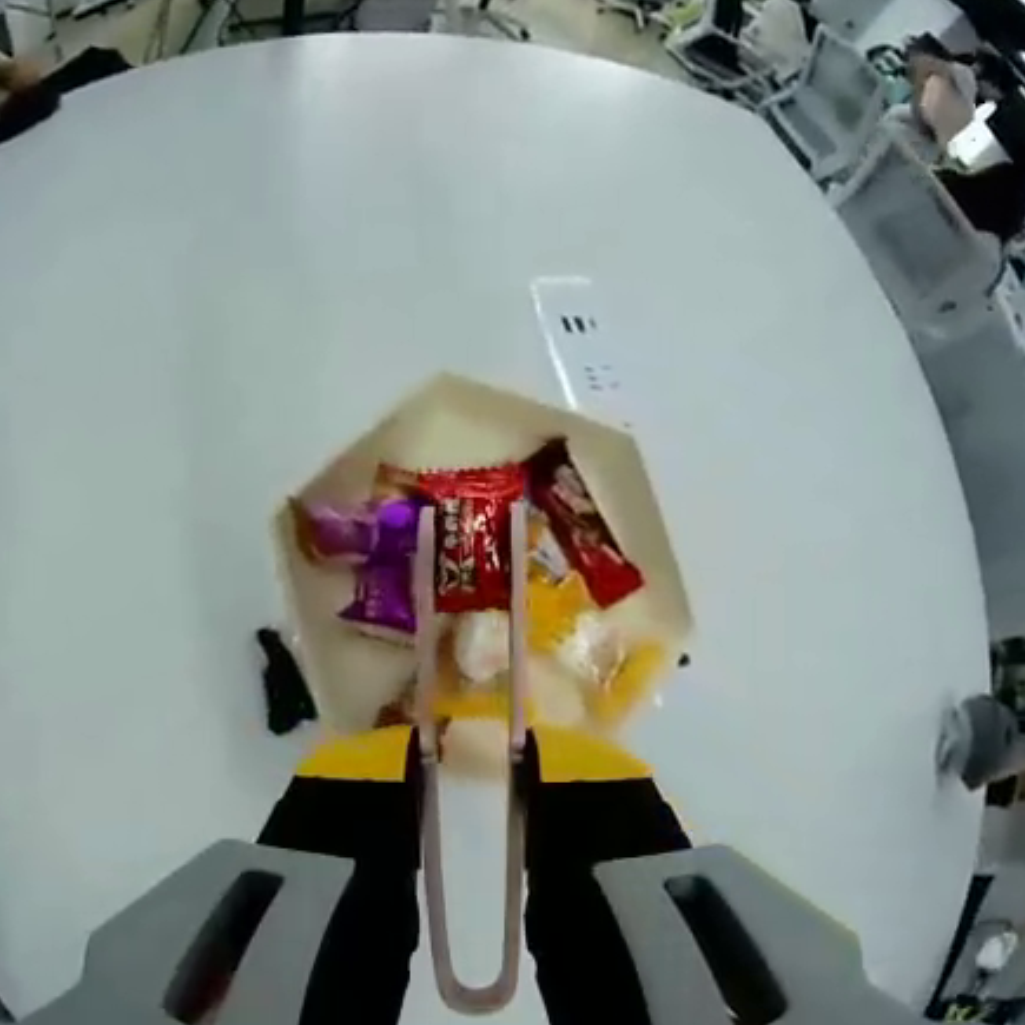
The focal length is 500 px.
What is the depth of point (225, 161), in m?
0.296
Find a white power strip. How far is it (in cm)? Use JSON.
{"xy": [578, 328], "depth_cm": 32.1}
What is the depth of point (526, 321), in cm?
31.2
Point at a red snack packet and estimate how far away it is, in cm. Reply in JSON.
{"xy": [557, 486], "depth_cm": 26.4}
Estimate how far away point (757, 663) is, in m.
0.289
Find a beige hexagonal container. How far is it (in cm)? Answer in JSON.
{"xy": [458, 422], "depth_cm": 26.6}
